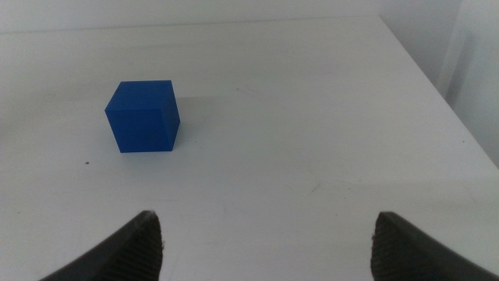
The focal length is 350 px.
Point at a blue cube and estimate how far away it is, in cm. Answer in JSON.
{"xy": [143, 115], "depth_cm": 32.0}
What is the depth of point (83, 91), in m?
0.443
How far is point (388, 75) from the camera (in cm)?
44.5
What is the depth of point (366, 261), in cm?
24.9
